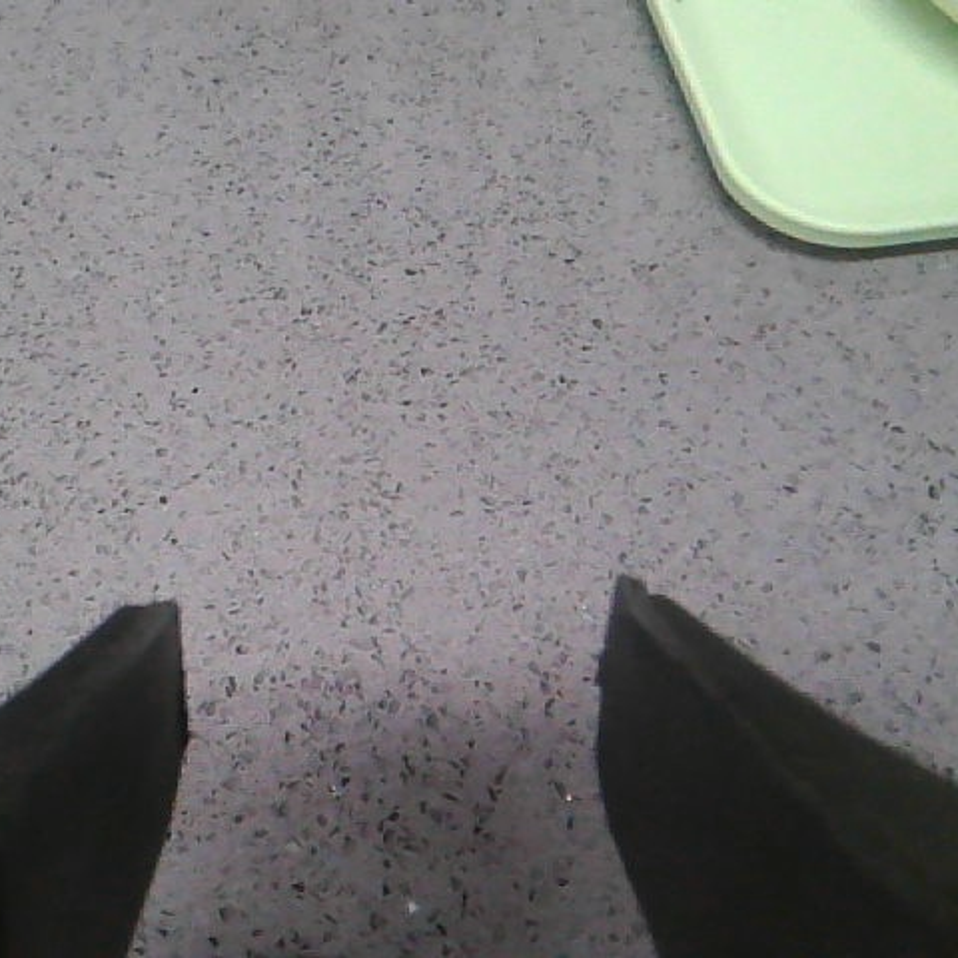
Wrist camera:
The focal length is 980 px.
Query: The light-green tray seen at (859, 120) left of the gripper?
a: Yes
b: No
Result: b
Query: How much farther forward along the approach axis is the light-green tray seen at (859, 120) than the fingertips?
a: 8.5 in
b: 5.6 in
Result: a
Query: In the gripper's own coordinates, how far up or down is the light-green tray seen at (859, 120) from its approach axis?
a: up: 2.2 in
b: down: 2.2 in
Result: a
